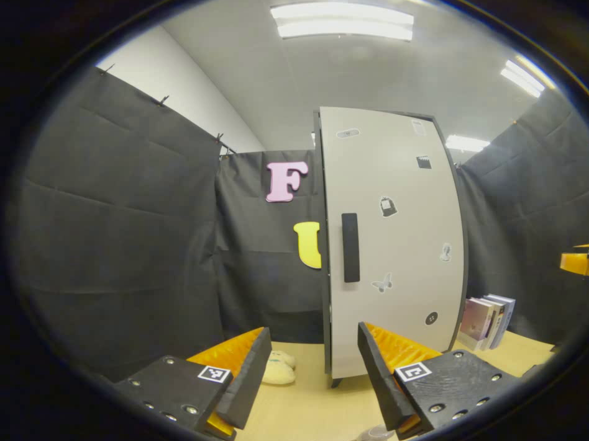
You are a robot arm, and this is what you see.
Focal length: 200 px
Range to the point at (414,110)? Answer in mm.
Maybe 1777 mm.
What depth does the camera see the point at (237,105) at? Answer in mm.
The depth is 2156 mm.
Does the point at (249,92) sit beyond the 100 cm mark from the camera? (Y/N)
Y
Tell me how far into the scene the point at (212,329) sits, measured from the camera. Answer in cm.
Estimated at 91.0 cm.
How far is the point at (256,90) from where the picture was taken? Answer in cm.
Close to 191.4 cm.
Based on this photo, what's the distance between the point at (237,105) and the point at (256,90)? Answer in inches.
Straight line: 15.4 in.
